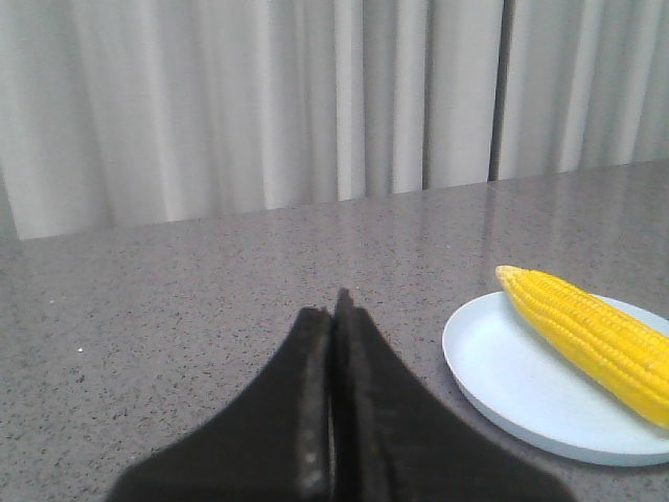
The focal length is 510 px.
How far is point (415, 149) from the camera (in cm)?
76.2
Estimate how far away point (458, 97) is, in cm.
76.0
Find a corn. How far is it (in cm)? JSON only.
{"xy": [609, 344], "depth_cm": 33.8}
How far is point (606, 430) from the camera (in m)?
0.320
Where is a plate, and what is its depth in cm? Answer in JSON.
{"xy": [507, 370], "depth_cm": 37.5}
